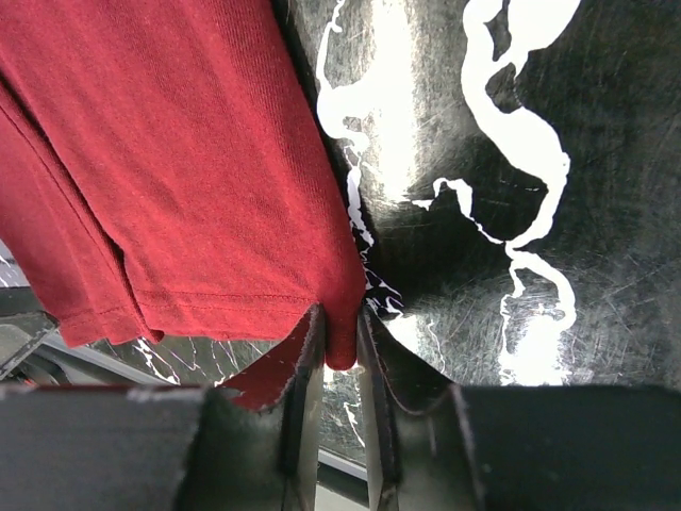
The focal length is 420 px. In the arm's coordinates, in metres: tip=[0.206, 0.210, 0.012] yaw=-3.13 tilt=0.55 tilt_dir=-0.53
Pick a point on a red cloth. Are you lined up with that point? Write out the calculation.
Red cloth: at (171, 204)
Spot straight below the gripper: (339, 314)
Offset right in the image: about -0.072 m
Offset up in the image: about 0.028 m
Image right, in the arm's axes = (cos(yaw), sin(yaw)) = (cos(-3.13), sin(-3.13)) = (-1.000, -0.012)
Image up, in the arm's axes = (-sin(yaw), cos(yaw)) = (0.012, -1.000)
Move = offset right * image right + offset up * image up = -0.072 * (-1.000, -0.012) + 0.028 * (0.012, -1.000) = (0.072, -0.027) m
Target = tip + move = (0.206, 0.210) + (0.072, -0.027) = (0.278, 0.183) m
Distance to move = sqrt(0.072^2 + (-0.027)^2) = 0.077 m
Lined up (within 0.02 m)? 0.077 >= 0.02, so no
